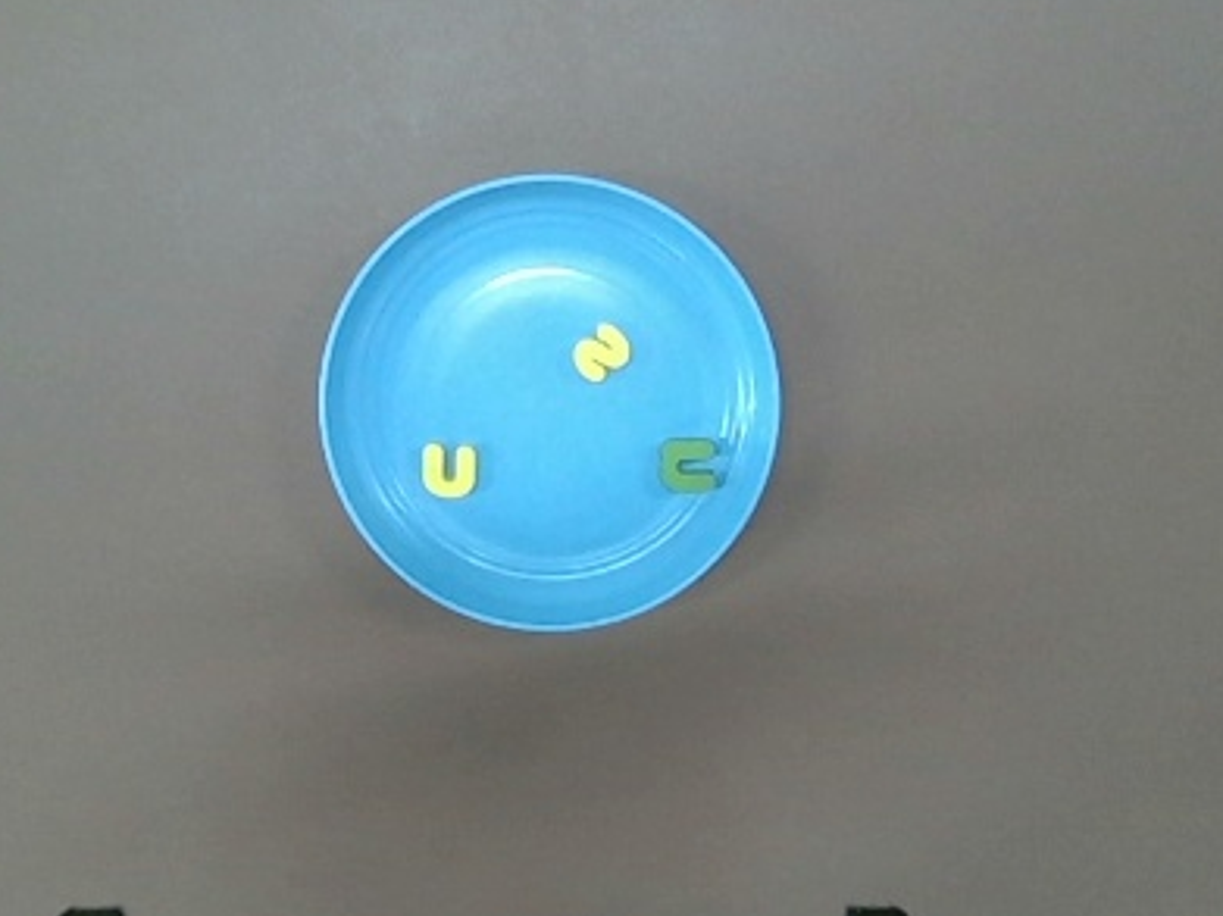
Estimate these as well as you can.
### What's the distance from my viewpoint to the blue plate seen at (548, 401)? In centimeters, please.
54 cm

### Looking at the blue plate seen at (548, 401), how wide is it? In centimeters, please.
20 cm

